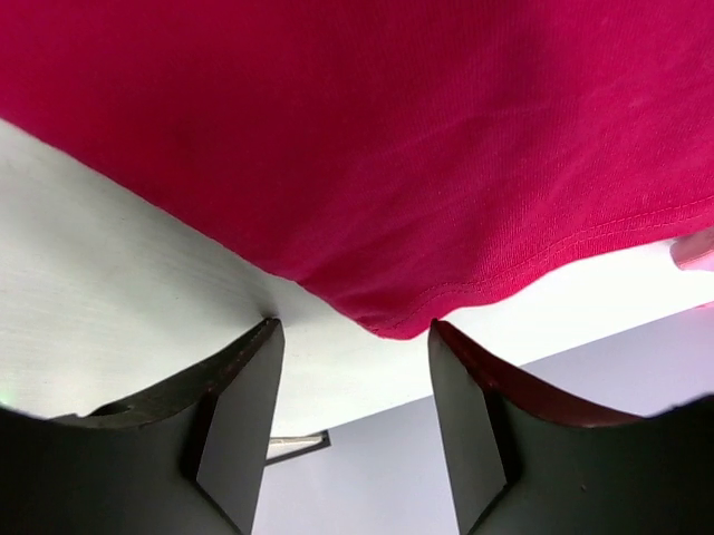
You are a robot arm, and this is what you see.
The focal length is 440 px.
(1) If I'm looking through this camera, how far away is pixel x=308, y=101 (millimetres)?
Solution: Approx. 69 millimetres
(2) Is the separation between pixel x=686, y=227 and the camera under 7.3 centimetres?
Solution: Nope
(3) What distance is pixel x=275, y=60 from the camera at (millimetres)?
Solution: Approx. 61 millimetres
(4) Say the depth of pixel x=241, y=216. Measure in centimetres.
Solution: Approx. 9.0 centimetres
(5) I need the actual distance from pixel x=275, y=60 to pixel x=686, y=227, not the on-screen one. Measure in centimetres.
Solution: Approx. 13.5 centimetres
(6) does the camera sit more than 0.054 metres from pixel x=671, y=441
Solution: Nope
